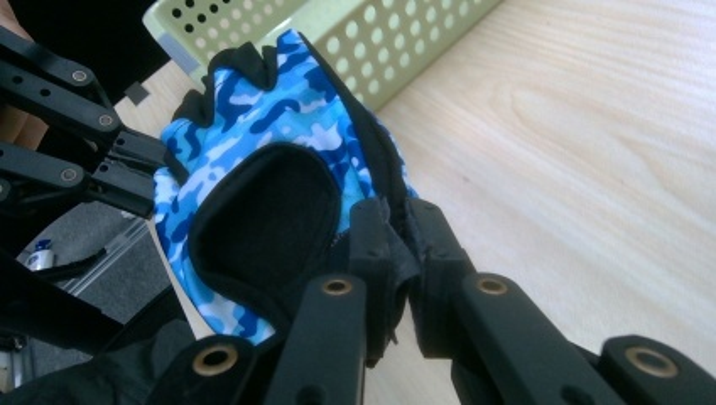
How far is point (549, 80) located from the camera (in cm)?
23.4

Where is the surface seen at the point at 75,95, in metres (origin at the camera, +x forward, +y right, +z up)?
(0.151, -0.117, 0.044)

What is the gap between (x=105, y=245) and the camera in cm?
132.1

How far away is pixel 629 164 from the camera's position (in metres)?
0.19

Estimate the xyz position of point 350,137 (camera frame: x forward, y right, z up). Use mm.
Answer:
(108, -2, 19)

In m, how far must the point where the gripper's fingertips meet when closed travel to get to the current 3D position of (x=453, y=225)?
0.11

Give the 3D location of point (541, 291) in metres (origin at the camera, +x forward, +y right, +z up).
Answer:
(0.177, 0.089, -0.043)

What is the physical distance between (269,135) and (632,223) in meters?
0.17

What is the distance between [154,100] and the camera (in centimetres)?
40.8

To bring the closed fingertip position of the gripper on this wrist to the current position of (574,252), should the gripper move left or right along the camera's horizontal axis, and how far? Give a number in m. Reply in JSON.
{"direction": "right", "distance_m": 0.098}

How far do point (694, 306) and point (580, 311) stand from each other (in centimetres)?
4.2

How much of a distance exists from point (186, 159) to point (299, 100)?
0.04m

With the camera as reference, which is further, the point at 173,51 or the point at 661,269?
the point at 173,51

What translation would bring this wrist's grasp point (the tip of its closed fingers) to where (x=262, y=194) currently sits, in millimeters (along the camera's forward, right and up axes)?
(2, -38, 9)

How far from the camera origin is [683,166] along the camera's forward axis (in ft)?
0.59

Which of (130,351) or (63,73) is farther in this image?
(130,351)

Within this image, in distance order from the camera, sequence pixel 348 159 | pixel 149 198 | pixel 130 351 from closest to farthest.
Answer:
1. pixel 348 159
2. pixel 149 198
3. pixel 130 351

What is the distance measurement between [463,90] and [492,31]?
0.195 ft

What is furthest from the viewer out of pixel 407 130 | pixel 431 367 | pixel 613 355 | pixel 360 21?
pixel 407 130

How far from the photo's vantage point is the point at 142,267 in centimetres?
118.4

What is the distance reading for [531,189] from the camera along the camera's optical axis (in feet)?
0.67

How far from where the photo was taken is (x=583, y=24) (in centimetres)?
24.5

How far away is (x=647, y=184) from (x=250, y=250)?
19.3cm

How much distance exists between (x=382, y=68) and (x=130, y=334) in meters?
0.45

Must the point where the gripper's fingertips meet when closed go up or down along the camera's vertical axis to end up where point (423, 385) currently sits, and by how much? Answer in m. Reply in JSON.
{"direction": "down", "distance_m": 0.081}

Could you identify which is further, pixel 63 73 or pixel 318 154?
pixel 63 73

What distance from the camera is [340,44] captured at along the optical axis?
0.22 metres
